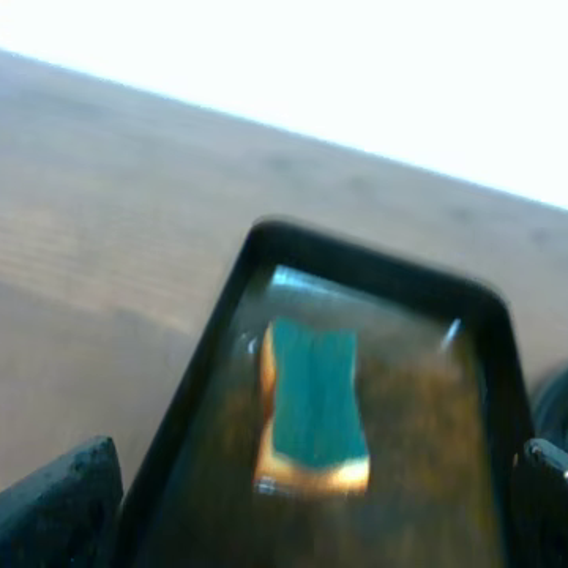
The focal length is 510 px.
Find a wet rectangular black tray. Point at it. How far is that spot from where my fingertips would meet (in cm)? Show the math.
Where the fingertips would meet: pixel (313, 466), depth ≈ 9.5 cm
Wet rectangular black tray: pixel (442, 395), depth ≈ 32.8 cm
Ahead = object depth − fingertip depth = 32.8 − 9.5 = 23.3 cm
Right of the fingertips ≈ 8.0 cm
Down from the fingertips ≈ 3.7 cm
Distance = √(ahead² + right² + down²) = √(23.3² + 8.0² + 3.7²) = 24.9 cm
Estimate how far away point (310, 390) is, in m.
0.264
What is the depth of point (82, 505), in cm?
8.4
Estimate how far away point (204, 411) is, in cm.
27.3
